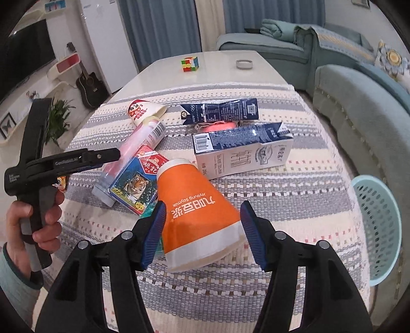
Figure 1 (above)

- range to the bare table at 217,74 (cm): 51.4
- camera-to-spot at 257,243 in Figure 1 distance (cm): 7.9
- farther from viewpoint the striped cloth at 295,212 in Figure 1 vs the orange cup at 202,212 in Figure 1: striped cloth
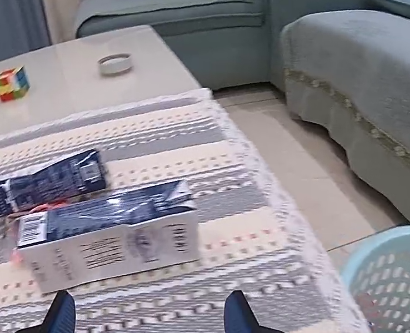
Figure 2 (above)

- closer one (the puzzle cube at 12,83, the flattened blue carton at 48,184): flattened blue carton
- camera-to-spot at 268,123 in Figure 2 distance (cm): 124.9
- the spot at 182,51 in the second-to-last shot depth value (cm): 170.7
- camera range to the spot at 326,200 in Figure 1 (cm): 17.2
